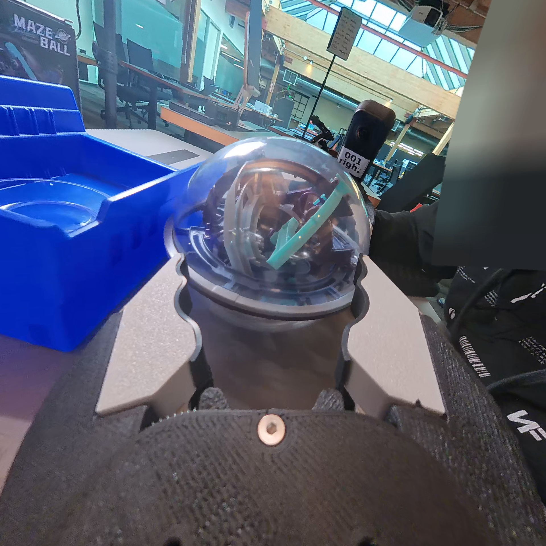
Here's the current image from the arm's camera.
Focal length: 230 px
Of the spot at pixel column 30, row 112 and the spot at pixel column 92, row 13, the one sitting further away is the spot at pixel column 92, row 13.
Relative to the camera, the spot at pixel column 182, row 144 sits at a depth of 68.9 cm.
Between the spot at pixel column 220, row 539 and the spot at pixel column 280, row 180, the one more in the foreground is the spot at pixel column 220, row 539.
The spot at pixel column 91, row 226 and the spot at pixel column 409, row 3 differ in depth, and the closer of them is the spot at pixel column 91, row 226.
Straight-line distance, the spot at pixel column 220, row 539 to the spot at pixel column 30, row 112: 40.3 cm.
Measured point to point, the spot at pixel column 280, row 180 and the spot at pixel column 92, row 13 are 704.4 cm apart.
